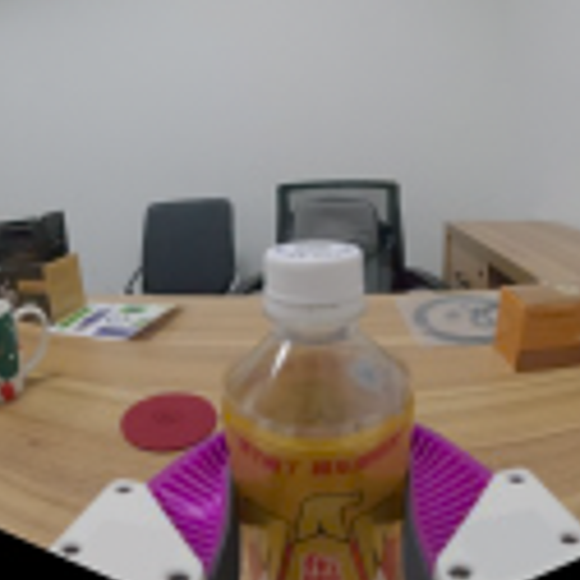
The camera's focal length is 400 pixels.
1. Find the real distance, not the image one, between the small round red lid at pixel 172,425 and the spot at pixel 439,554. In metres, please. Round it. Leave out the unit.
0.30
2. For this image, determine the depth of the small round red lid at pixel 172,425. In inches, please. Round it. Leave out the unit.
13
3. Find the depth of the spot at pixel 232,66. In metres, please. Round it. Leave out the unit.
1.53
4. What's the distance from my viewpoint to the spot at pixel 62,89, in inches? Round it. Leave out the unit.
62
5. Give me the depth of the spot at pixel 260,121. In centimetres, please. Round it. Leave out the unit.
160
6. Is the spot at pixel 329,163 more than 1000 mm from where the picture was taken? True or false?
true
